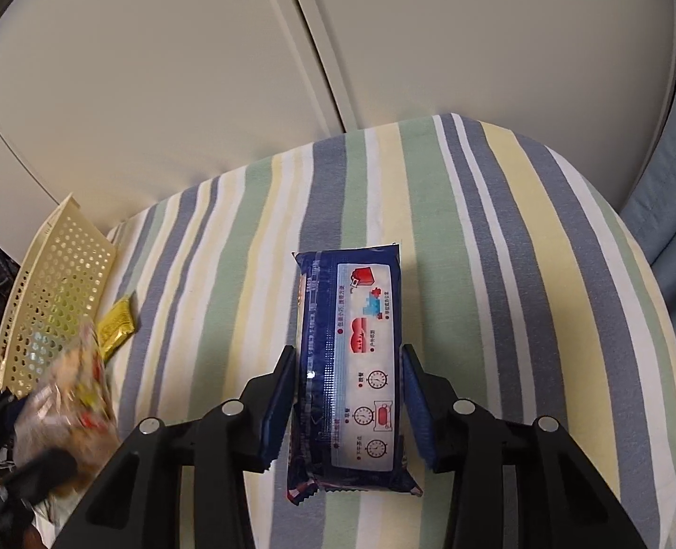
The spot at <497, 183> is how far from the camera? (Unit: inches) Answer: 7.3 in
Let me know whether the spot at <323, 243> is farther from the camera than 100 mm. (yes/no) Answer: yes
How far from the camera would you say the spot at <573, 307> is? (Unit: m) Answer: 0.126 m
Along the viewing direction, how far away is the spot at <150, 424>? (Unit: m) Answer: 0.063 m
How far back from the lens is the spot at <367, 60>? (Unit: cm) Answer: 19.2 cm
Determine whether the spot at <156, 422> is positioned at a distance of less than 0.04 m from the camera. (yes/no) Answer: no
